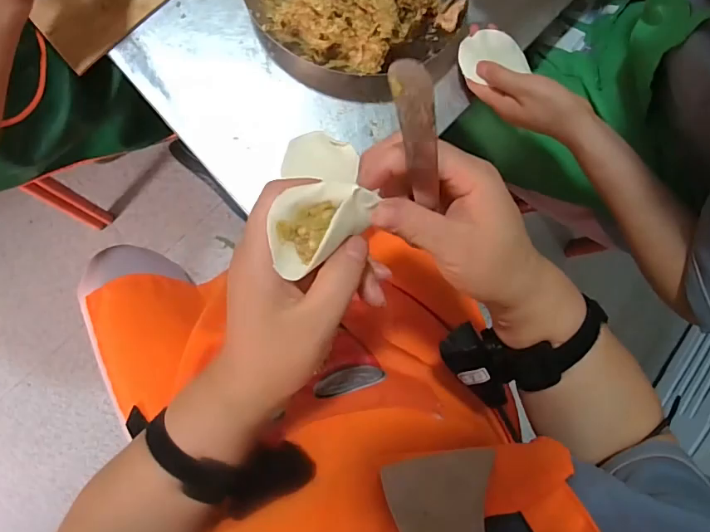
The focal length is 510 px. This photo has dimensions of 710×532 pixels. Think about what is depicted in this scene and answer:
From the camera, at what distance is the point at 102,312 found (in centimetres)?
57.8

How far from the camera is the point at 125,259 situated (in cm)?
64.2

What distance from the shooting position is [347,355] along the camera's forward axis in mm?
471

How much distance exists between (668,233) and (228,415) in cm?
39.9

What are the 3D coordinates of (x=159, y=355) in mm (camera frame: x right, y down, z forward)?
(-221, 108, 555)

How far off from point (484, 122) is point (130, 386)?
1.754 ft

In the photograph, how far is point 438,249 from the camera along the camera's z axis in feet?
0.932

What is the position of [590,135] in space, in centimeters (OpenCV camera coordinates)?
(21.6, -10.6, 41.1)

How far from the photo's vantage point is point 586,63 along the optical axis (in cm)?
55.6

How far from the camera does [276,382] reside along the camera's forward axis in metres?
0.281

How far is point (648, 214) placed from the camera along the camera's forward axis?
1.342 feet

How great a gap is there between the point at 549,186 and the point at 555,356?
0.336 meters

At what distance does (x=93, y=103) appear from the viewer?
547 mm

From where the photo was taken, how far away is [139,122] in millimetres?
691

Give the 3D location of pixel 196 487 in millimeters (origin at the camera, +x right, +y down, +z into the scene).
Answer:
(-92, 143, 291)
